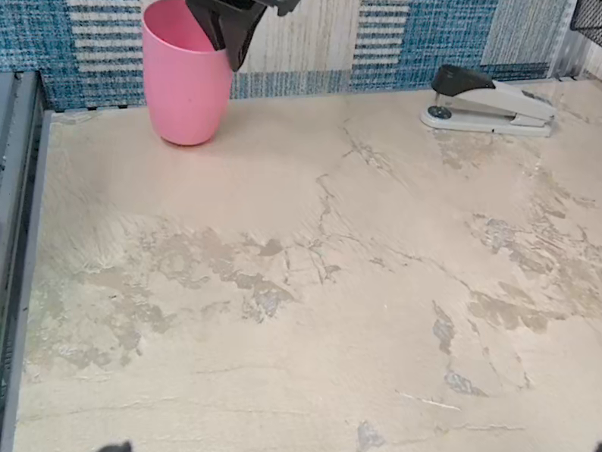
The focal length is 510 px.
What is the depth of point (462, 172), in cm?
51.6
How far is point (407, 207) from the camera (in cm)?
46.0
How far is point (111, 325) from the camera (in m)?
0.32
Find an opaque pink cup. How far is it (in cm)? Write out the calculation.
Position in the image: (186, 82)
Endpoints: (142, 72), (233, 71)
Size in the image = √((233 - 142)² + (72 - 71)²) = 91 px
Physical size ≈ 7.7 cm
Distance = focal length · physical size / size in the image = 510 · 7.7 / 91 = 43.2 cm
